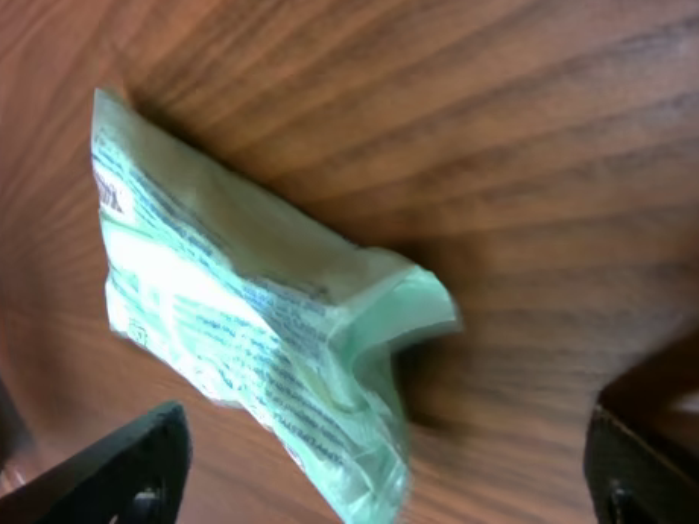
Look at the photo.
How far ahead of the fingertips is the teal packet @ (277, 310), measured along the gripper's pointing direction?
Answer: 1.7 cm
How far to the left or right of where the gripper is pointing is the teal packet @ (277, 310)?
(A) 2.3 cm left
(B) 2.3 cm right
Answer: A
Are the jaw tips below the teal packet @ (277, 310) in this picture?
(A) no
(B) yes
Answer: B
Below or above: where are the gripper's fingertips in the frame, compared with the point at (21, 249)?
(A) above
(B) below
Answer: B
